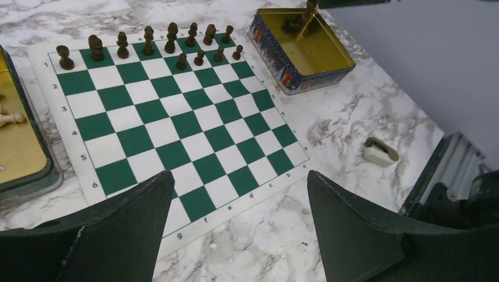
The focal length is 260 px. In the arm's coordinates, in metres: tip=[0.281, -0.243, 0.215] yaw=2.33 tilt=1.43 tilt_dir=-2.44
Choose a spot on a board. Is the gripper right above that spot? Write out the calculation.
Board: pixel (149, 117)
Spot straight below the gripper: (186, 240)
Error right in the picture ≈ -0.072 m
Error up in the picture ≈ 0.159 m
Picture right, in the arm's axes = (cos(yaw), sin(yaw)) = (cos(2.33), sin(2.33)) = (-0.688, 0.725)
Picture up, in the arm's axes = (-sin(yaw), cos(yaw)) = (-0.725, -0.688)
Move = error right × picture right + error up × picture up = -0.072 × (-0.688, 0.725) + 0.159 × (-0.725, -0.688) = (-0.066, -0.162) m
New position = tip + move = (0.281, -0.243) + (-0.066, -0.162) = (0.215, -0.405) m
Distance to move = √((-0.066)² + (-0.162)²) = 0.175 m
Lined up (within 0.02 m)? 0.175 ≥ 0.02, so no
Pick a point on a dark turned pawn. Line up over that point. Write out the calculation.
Dark turned pawn: pixel (226, 39)
Spot straight below the gripper: (186, 240)
Error right in the picture ≈ 0.027 m
Error up in the picture ≈ 0.359 m
Picture right, in the arm's axes = (cos(yaw), sin(yaw)) = (cos(2.33), sin(2.33)) = (-0.688, 0.725)
Picture up, in the arm's axes = (-sin(yaw), cos(yaw)) = (-0.725, -0.688)
Move = error right × picture right + error up × picture up = 0.027 × (-0.688, 0.725) + 0.359 × (-0.725, -0.688) = (-0.279, -0.227) m
New position = tip + move = (0.281, -0.243) + (-0.279, -0.227) = (0.002, -0.470) m
Distance to move = √((-0.279)² + (-0.227)²) = 0.360 m
Lined up before moving (within 0.02 m)? 0.360 ≥ 0.02, so no
